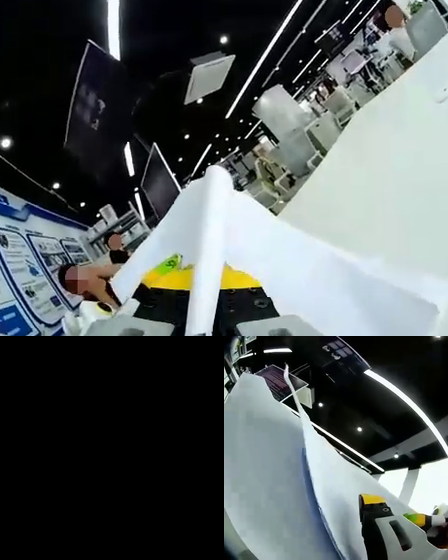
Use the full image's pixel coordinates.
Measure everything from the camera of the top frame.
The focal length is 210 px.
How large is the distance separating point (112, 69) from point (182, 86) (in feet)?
9.825

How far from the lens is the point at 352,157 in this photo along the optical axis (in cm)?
43.0

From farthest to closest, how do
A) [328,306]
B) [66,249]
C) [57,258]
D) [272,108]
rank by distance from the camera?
1. [272,108]
2. [66,249]
3. [57,258]
4. [328,306]

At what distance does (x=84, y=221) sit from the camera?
4.143 meters

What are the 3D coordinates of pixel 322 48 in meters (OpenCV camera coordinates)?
(1.384, -1.632, 2.210)

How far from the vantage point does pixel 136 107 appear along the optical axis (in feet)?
2.006

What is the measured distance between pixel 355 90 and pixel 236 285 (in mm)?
4275

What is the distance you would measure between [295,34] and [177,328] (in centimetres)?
570.5

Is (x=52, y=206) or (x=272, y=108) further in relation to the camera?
(x=272, y=108)

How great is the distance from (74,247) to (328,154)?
4114mm

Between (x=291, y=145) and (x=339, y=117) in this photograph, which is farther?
(x=339, y=117)

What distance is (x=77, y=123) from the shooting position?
2.388 ft

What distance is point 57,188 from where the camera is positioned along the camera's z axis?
9.333 ft

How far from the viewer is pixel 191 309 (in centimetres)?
6.4

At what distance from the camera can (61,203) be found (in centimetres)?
320.9

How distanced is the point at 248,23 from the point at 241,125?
105.03 inches

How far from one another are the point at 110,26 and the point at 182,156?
3983mm

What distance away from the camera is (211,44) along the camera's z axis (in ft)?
9.766

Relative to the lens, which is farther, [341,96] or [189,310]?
[341,96]

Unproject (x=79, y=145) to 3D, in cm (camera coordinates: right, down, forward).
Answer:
(-67.6, -11.6, 78.7)

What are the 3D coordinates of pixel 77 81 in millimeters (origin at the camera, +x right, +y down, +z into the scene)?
(-570, -355, 613)

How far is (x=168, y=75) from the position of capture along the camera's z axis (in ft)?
9.740

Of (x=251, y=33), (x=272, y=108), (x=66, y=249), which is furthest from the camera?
(x=272, y=108)
